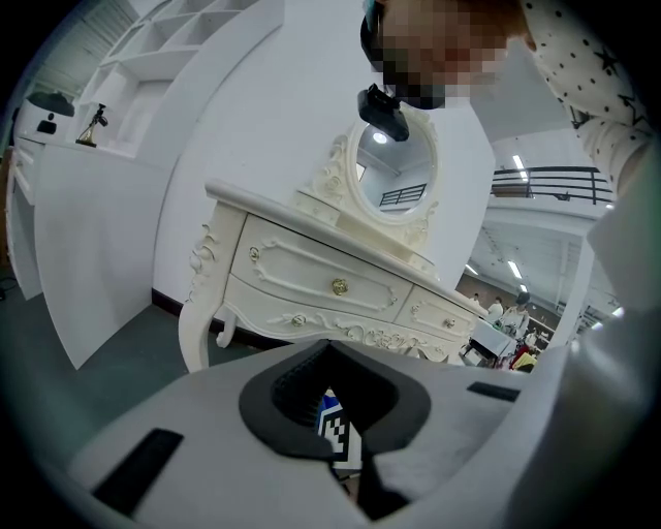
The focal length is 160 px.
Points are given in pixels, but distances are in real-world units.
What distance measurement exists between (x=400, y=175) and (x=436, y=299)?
648mm

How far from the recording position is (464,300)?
38.4 cm

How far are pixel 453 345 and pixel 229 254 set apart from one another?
0.743 m

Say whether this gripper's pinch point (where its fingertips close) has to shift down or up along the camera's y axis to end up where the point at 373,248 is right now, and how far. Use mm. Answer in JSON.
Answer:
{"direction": "up", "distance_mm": 83}

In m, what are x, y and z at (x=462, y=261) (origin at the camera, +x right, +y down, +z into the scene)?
(0.976, -0.018, 0.947)

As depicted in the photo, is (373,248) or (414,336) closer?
(373,248)

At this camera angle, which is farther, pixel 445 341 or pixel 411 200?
pixel 411 200

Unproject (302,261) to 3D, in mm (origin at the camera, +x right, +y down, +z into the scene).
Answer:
(-46, -4, 262)

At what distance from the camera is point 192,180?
20.43 inches

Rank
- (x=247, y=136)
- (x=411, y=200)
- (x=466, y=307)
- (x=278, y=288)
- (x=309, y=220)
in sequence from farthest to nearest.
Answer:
(x=411, y=200), (x=247, y=136), (x=466, y=307), (x=278, y=288), (x=309, y=220)

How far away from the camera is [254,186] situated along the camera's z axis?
0.585m

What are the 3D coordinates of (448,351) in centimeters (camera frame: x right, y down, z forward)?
(44.3, 32.5, 45.2)

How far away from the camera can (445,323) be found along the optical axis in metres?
0.410

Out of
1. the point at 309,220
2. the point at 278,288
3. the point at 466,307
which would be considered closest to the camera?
the point at 309,220

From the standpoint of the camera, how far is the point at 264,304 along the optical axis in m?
0.272

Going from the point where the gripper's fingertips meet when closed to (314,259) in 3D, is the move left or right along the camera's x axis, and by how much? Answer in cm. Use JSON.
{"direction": "left", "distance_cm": 3.3}

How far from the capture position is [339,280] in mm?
282

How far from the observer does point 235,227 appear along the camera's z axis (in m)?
0.246

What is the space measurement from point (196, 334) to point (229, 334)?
463 millimetres

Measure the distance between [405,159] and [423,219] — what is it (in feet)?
1.098

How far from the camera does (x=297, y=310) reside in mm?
289

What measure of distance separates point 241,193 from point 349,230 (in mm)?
422

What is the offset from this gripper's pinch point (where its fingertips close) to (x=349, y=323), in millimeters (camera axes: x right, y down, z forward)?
(38, 81, 229)

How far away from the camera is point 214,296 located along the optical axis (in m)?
0.267

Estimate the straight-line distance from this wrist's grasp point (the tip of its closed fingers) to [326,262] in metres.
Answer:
0.173

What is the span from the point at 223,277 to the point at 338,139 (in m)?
0.681

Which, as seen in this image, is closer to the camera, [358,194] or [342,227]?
[342,227]
